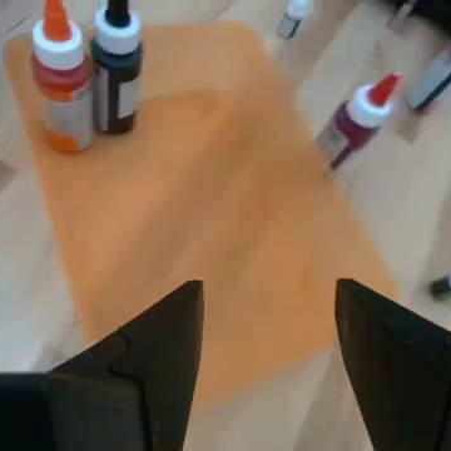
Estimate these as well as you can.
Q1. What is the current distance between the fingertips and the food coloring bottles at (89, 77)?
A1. About 21.7cm.

